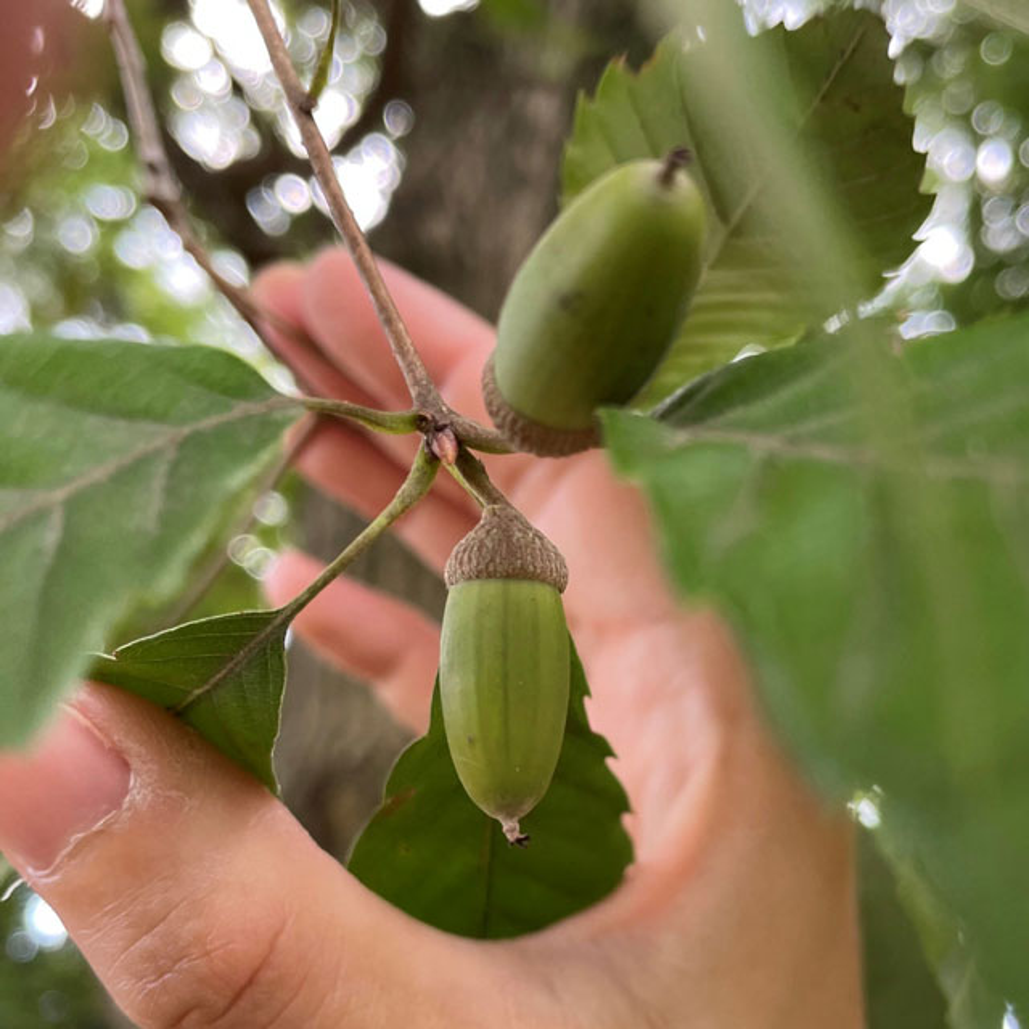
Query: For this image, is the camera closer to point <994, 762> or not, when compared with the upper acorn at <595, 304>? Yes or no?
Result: Yes
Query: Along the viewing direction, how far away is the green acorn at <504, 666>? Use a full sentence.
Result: The green acorn at <504, 666> is at a depth of 138 millimeters.
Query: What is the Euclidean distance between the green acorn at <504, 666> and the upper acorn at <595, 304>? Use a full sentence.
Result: As the crow flies, the green acorn at <504, 666> to the upper acorn at <595, 304> is 34 millimeters.
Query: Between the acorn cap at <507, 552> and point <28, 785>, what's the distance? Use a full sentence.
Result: distance from the acorn cap at <507, 552> to point <28, 785> is roughly 56 millimeters
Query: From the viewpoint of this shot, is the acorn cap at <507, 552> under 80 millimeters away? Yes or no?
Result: No
